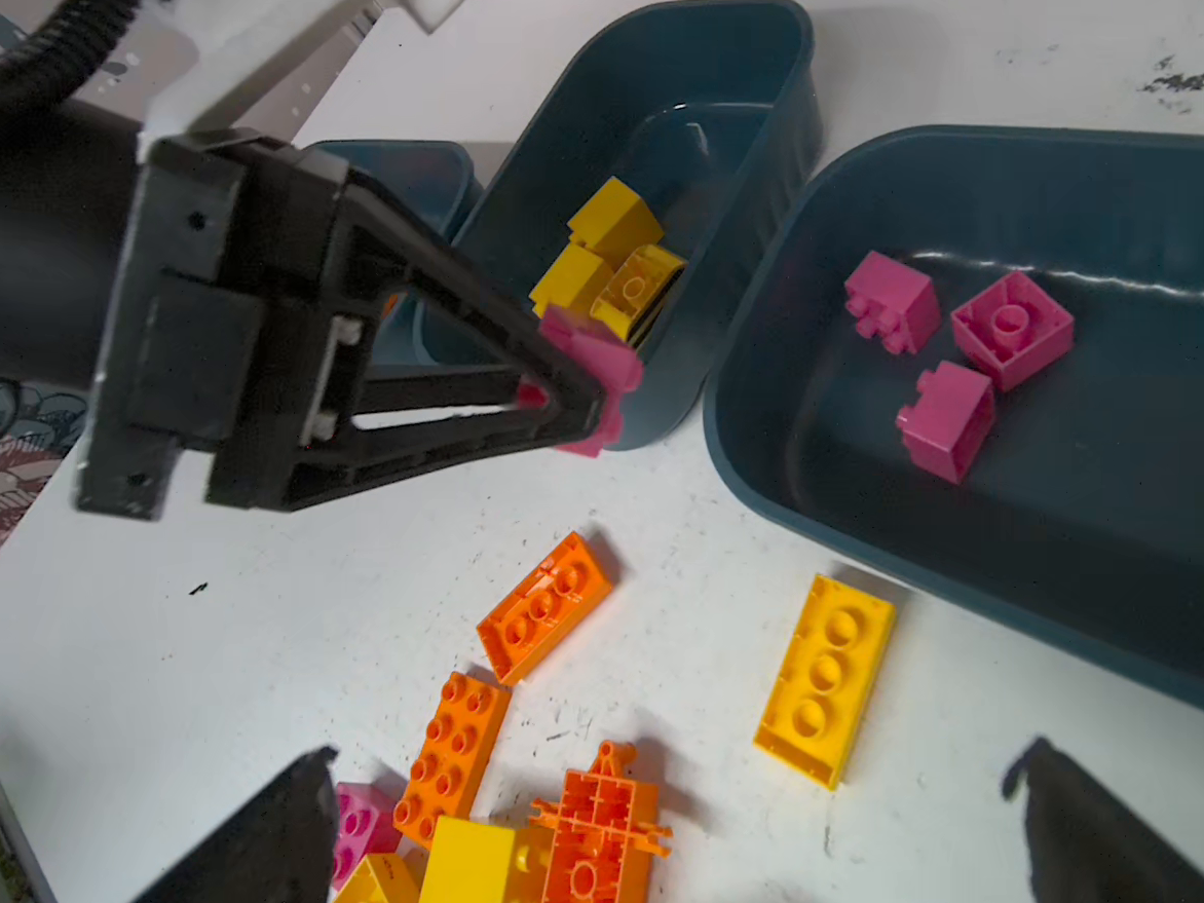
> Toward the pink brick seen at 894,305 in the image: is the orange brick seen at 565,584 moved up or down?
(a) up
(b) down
(a)
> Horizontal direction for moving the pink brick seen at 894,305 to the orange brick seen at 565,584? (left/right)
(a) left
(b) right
(a)
